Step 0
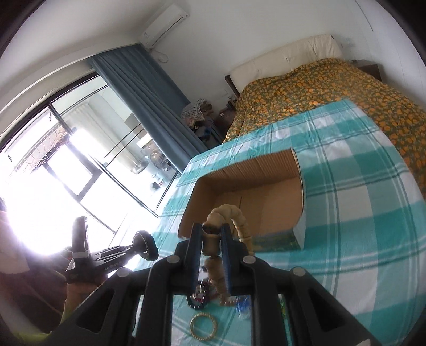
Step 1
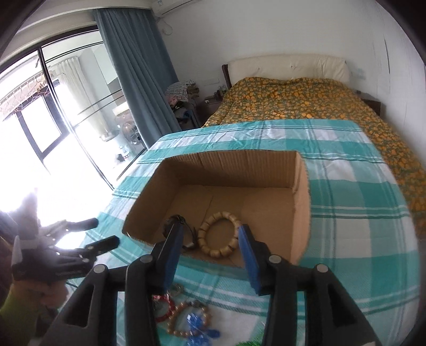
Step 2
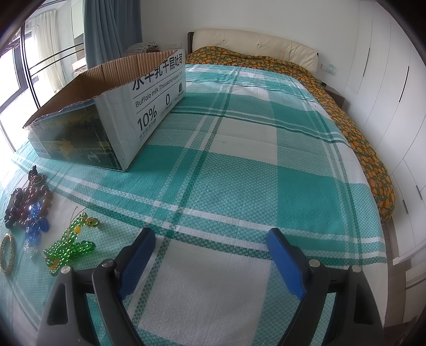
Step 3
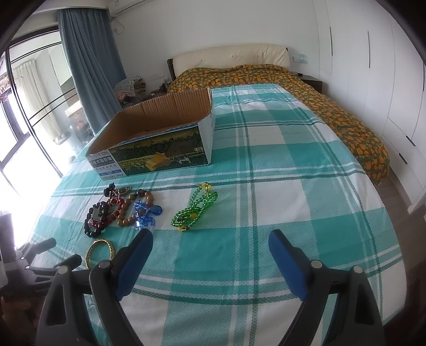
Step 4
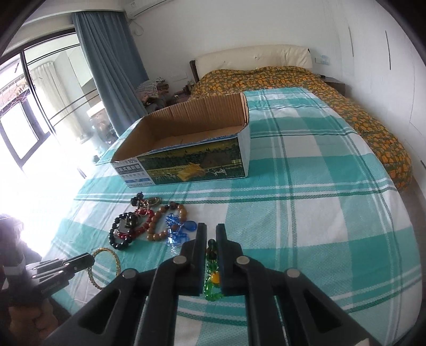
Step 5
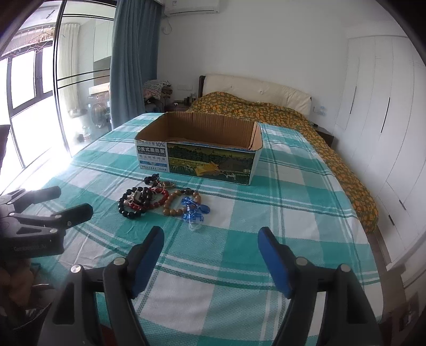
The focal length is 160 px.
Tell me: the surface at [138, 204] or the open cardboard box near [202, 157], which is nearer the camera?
The surface at [138, 204]
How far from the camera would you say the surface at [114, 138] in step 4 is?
Approx. 2.18 meters
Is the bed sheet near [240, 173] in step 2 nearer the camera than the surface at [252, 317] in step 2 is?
Nope
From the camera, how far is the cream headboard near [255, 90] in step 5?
Approx. 2.02 meters
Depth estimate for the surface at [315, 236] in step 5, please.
Approx. 0.25 meters
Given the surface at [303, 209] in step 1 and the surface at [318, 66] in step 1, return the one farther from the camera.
The surface at [318, 66] in step 1
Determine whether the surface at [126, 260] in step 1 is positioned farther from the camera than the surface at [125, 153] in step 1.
Nope
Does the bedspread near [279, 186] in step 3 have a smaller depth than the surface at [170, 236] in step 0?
Yep
